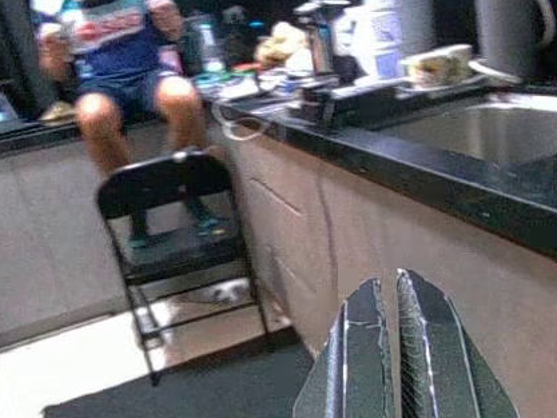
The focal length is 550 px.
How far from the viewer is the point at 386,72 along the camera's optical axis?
1.325 metres

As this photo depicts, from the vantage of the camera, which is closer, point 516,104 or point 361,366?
point 361,366

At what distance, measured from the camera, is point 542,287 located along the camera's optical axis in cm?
50.9

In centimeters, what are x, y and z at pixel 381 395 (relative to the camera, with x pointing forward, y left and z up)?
(7.5, -1.5, -2.7)

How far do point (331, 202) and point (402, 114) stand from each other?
0.225 metres

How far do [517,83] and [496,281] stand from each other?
685 mm

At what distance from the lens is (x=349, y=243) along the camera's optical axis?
0.993m

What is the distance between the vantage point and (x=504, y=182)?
0.557m

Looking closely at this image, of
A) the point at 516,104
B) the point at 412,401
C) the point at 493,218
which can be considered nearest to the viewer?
the point at 412,401

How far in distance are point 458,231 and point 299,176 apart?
1.826 feet

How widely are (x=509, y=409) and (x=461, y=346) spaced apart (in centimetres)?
1.2

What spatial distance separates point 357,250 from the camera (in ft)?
3.170

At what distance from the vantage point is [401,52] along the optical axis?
51.33 inches

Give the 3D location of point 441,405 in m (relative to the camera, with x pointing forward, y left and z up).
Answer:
(0.072, -0.022, -0.027)

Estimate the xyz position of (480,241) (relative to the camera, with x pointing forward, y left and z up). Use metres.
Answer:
(0.601, -0.230, -0.037)

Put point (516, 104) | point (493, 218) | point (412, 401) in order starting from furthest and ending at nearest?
point (516, 104) > point (493, 218) > point (412, 401)

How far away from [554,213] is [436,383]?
1.483 feet

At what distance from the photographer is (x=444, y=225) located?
669 mm

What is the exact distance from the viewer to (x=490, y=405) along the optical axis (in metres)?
0.073

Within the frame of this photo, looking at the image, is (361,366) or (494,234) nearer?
(361,366)

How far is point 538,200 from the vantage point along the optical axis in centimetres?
49.1

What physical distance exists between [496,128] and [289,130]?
1.354ft

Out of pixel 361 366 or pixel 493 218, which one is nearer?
pixel 361 366
